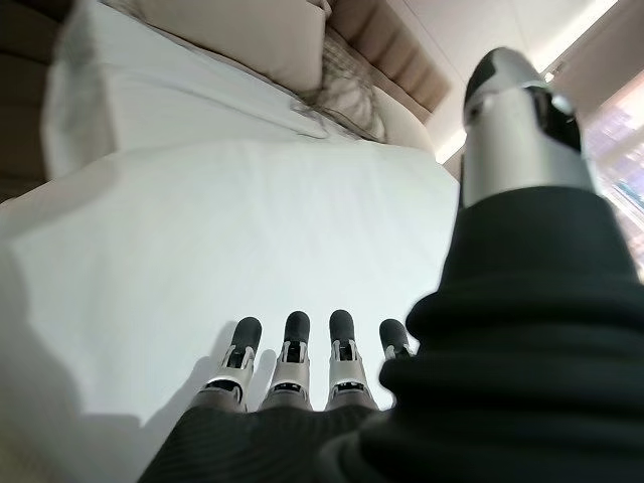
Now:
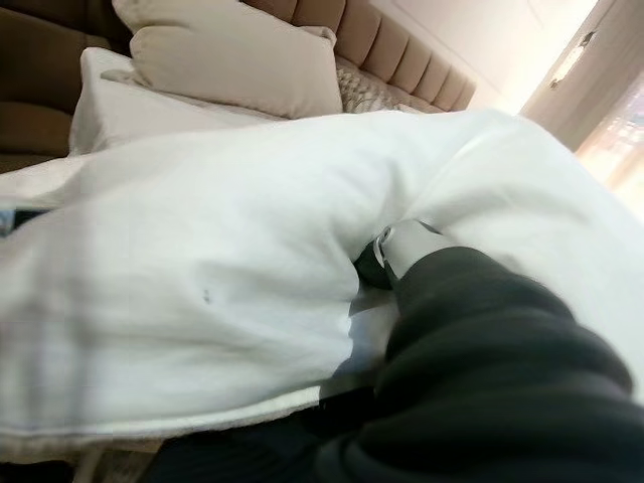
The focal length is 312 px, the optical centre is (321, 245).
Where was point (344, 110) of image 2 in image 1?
[321, 82]
